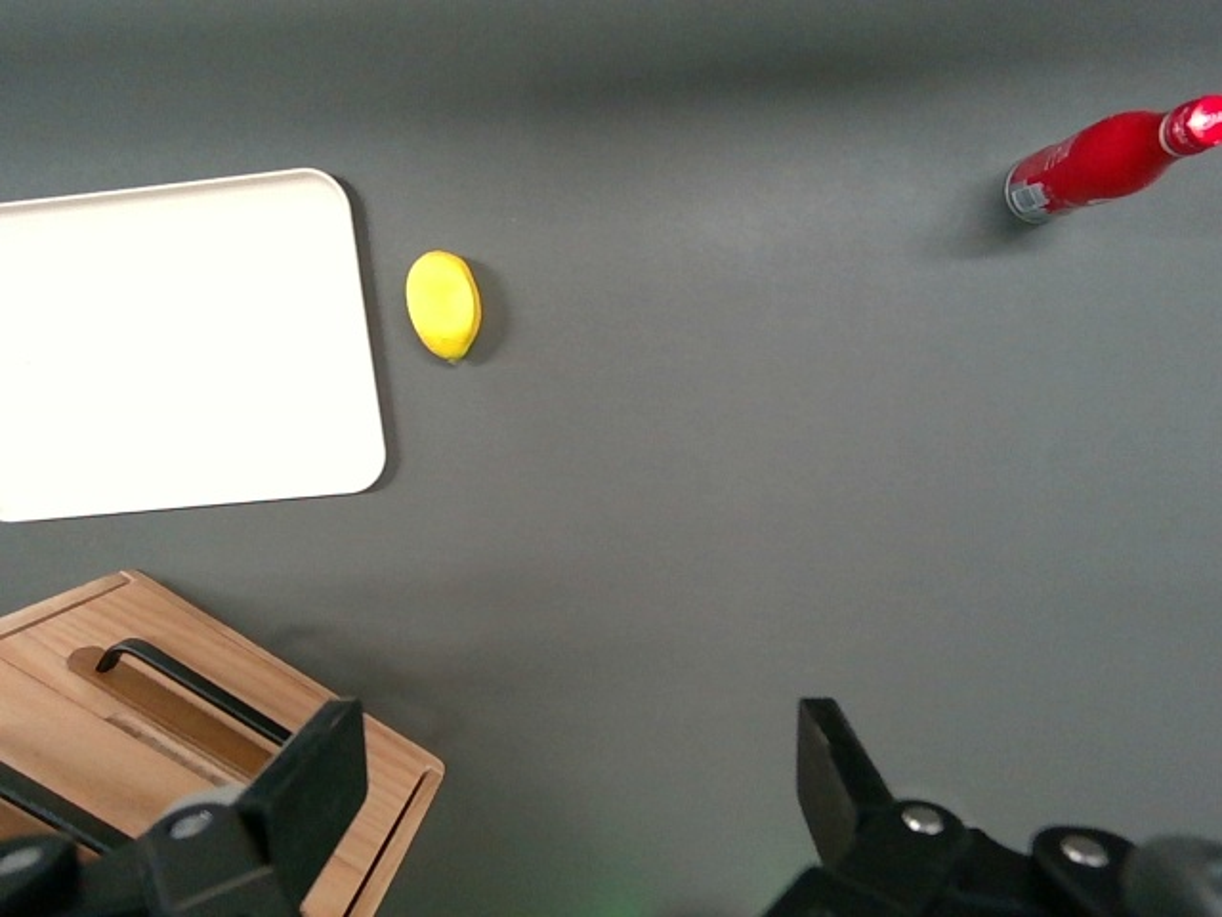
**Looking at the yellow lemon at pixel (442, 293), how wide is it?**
around 2.2 inches

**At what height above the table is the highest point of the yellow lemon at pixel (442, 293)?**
around 1.6 inches

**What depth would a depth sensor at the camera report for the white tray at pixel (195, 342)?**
around 24.5 inches

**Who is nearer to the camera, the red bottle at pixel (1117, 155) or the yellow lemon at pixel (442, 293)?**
the red bottle

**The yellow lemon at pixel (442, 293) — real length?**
around 3.4 inches

